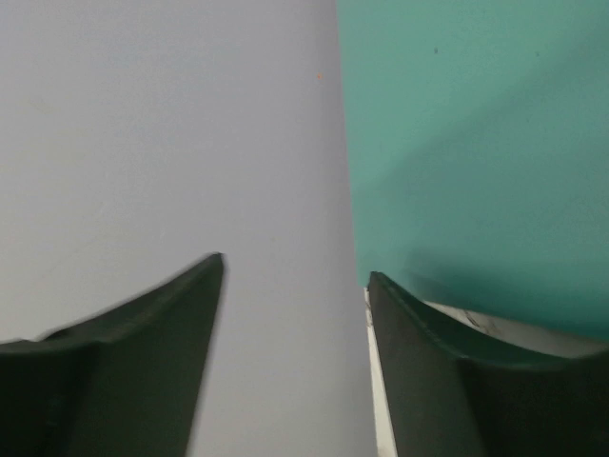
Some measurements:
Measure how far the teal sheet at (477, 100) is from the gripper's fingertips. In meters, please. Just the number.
0.092

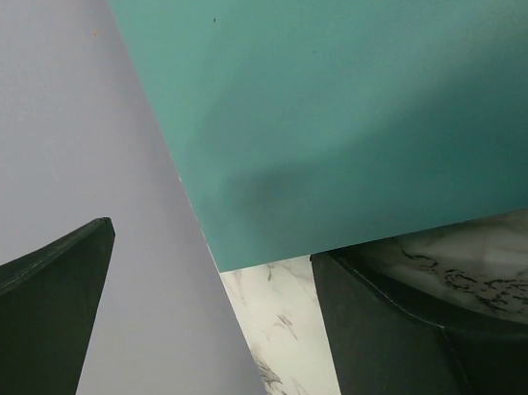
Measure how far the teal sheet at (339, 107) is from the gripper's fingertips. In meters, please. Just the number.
0.072

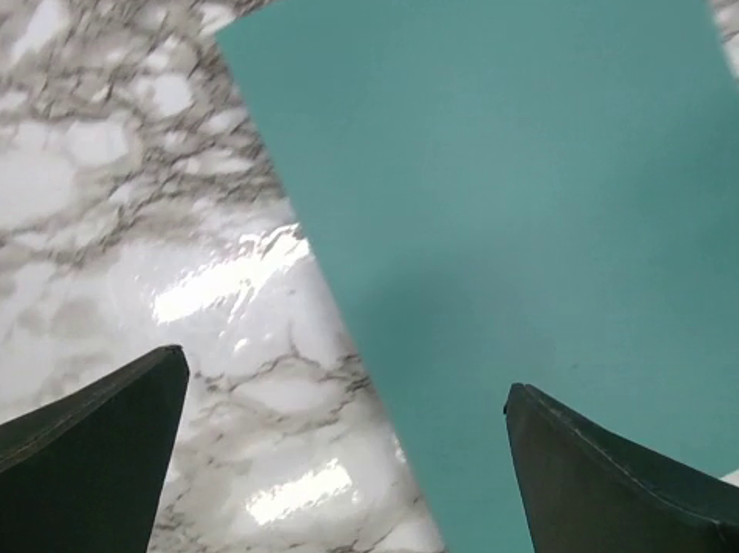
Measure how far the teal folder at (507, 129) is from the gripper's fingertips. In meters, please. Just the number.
0.217

